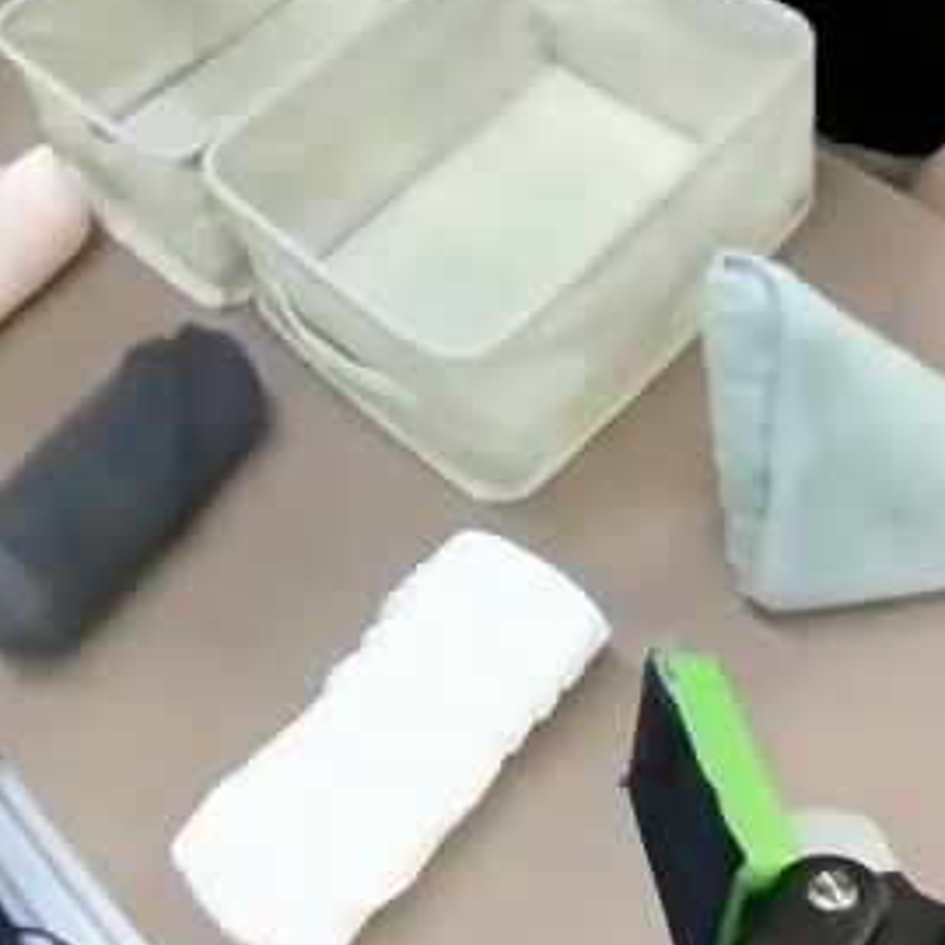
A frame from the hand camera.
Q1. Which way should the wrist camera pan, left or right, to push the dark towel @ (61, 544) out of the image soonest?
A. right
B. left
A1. A

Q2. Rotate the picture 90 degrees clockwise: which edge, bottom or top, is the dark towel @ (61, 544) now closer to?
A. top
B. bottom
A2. A

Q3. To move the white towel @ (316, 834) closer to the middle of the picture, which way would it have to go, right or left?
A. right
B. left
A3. A

